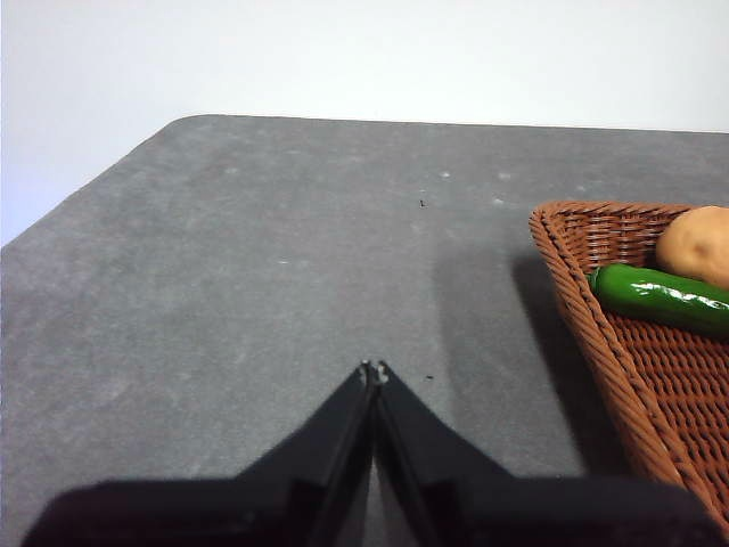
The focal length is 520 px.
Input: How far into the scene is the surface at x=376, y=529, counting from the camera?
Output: ~229 mm.
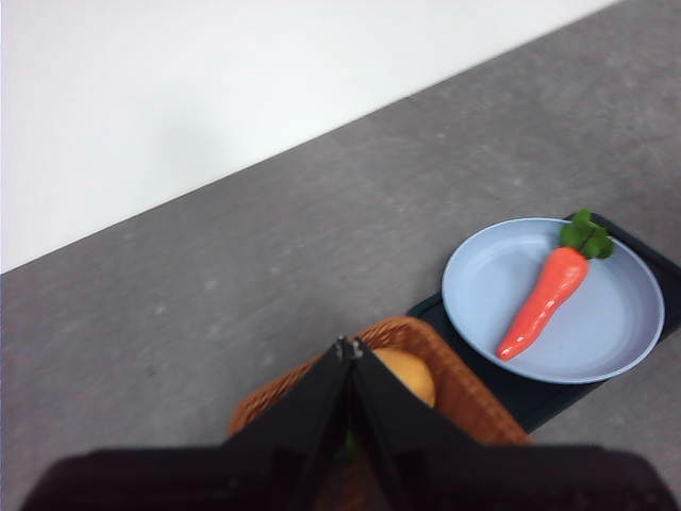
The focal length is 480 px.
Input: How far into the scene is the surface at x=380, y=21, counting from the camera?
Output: ~720 mm.
